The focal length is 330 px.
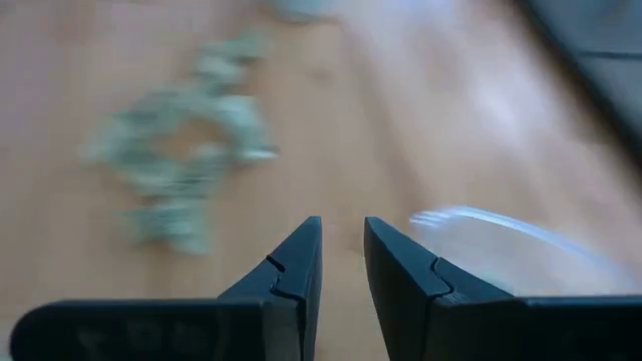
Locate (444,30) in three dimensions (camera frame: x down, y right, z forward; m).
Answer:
(-0.158, 0.135, 0.346)

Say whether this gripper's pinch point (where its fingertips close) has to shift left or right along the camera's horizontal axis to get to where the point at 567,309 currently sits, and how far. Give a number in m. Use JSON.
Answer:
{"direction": "right", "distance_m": 0.016}

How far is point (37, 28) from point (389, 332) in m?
0.321

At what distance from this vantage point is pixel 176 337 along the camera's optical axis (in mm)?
35

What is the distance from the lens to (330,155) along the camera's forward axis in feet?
0.790

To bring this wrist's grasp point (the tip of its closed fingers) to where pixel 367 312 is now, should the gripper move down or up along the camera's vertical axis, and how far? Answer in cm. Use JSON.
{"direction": "down", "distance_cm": 6.0}

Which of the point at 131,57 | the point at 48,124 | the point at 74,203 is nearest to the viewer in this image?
the point at 74,203

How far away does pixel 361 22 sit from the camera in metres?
0.326

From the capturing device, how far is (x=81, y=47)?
24.5 cm

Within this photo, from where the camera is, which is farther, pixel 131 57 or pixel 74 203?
pixel 131 57

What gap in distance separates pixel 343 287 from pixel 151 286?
0.108m

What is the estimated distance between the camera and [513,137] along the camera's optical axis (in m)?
0.287

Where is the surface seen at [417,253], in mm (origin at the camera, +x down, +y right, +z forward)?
(18, 24, 79)

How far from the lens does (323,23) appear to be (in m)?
0.313

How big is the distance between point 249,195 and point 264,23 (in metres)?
0.174

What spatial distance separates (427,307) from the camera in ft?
0.203

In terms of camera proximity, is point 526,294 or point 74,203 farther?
point 526,294

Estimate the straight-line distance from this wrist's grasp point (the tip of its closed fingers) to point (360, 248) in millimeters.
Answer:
105

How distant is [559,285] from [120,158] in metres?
0.305

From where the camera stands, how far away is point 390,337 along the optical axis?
0.270 feet

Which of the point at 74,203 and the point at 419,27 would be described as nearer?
the point at 74,203

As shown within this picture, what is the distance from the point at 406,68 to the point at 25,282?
0.312 meters

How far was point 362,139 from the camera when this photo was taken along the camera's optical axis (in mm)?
253

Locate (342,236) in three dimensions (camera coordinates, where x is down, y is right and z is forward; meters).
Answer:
(0.037, 0.015, 0.212)

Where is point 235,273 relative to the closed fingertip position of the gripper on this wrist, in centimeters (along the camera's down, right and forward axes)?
(3.6, -5.9, 7.9)

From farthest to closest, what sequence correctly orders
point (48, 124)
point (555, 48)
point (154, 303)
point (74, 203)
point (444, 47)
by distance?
point (555, 48)
point (444, 47)
point (48, 124)
point (74, 203)
point (154, 303)

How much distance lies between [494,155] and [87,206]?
29.6 cm
